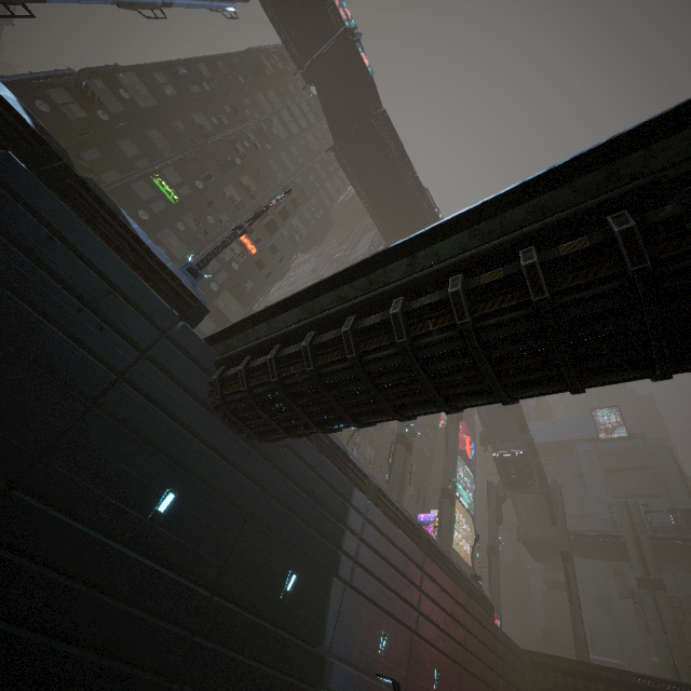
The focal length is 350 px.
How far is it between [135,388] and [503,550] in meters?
75.1

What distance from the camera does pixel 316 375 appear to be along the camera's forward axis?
29.0 feet

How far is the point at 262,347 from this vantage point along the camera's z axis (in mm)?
10602

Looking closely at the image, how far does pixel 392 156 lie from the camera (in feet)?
99.9

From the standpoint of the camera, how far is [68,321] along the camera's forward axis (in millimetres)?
8961

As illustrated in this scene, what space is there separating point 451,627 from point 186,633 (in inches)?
671

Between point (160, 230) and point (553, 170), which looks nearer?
point (553, 170)

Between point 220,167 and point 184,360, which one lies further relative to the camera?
point 220,167

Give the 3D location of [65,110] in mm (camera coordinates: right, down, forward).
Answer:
(-16358, -13711, 20172)

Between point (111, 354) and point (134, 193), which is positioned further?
point (134, 193)

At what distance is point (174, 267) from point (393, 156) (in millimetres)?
24732

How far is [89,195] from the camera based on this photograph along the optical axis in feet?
35.2

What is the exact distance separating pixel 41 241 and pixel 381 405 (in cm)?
975

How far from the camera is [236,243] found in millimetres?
28094

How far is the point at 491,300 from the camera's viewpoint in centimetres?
635

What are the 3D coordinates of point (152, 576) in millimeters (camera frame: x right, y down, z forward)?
(-4990, 5968, 8945)

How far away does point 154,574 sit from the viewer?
8992mm

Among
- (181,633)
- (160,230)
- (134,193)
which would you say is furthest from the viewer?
(160,230)

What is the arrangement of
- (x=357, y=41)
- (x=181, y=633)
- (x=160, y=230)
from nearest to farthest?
(x=181, y=633), (x=160, y=230), (x=357, y=41)

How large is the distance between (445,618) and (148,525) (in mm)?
18291

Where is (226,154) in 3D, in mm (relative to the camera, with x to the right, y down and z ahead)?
(-10084, -16107, 29203)

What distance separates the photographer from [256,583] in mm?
11367

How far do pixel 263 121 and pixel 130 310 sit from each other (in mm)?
33596
